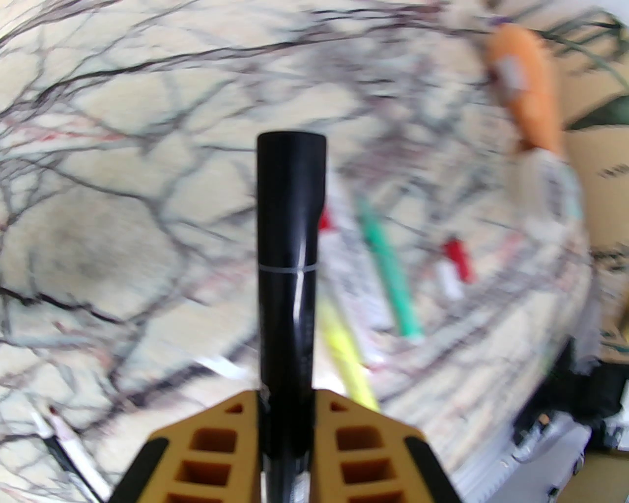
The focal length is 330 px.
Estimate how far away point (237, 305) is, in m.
0.20
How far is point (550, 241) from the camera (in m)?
0.33
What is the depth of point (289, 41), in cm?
23.8
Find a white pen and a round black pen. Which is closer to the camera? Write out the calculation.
White pen: pixel (71, 442), depth ≈ 14.5 cm
Round black pen: pixel (291, 157), depth ≈ 6.8 cm
Compare the depths: 6.8 < 14.5
Closer to the camera: round black pen
